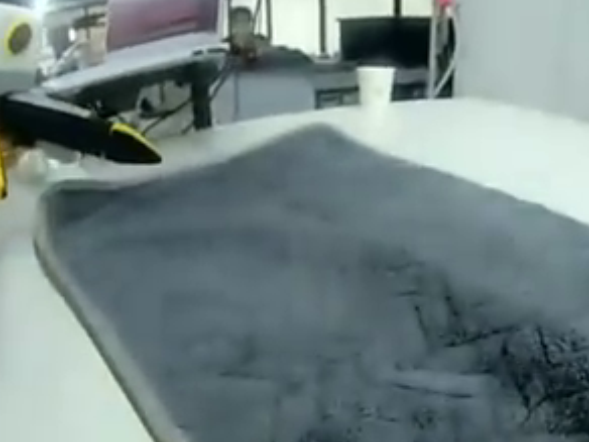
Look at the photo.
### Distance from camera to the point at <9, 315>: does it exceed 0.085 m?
yes

